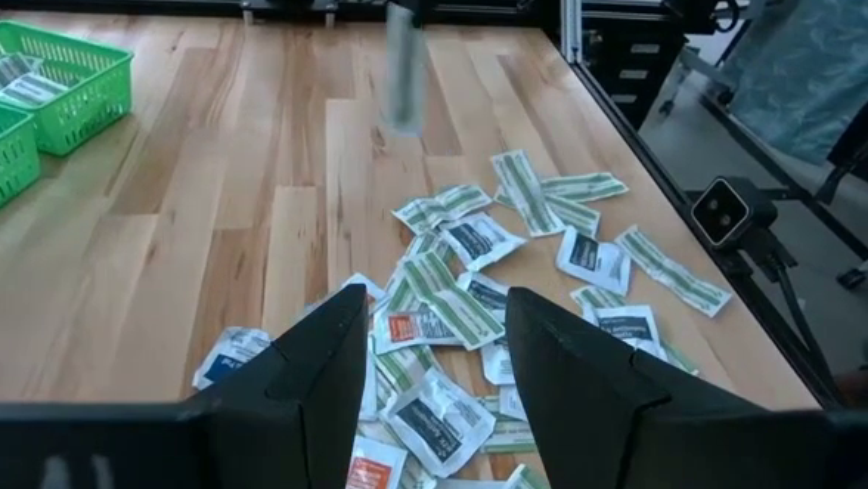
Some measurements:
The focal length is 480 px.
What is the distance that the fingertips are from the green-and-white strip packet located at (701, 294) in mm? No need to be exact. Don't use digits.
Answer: Three hundred thirty-seven millimetres
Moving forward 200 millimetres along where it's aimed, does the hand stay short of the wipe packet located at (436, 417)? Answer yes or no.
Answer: No
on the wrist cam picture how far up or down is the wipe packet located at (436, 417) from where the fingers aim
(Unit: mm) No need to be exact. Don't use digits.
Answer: Down one hundred forty-one millimetres
